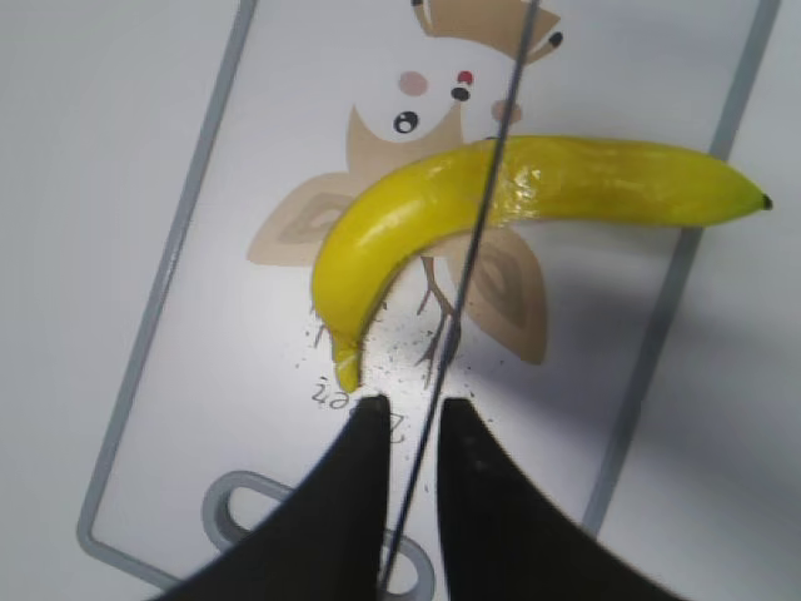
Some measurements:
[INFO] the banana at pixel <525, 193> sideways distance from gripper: 0.044 m to the right.
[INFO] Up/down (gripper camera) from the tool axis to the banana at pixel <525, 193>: Up.
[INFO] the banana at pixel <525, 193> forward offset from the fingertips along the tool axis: 0.133 m.
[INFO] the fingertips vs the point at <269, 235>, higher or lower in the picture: Lower.
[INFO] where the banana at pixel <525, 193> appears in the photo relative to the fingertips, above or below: Above.
